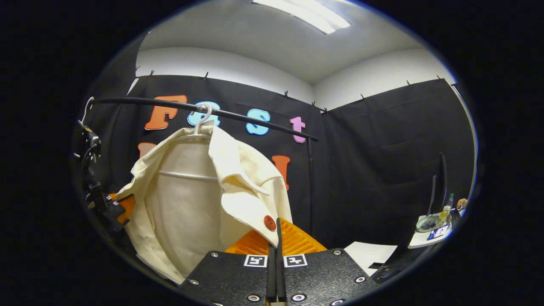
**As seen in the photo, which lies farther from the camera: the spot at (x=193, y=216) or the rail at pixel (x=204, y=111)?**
The rail at pixel (x=204, y=111)

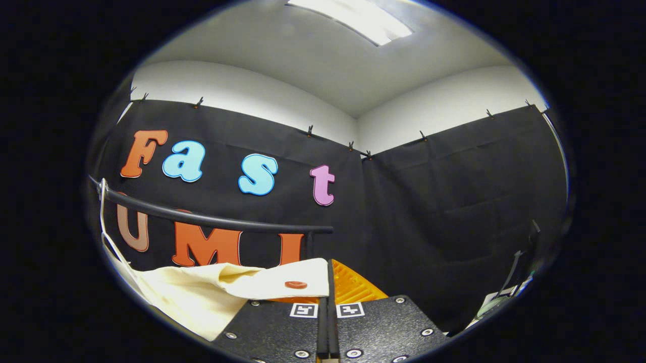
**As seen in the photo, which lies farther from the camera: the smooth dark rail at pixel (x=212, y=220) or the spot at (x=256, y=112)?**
The spot at (x=256, y=112)

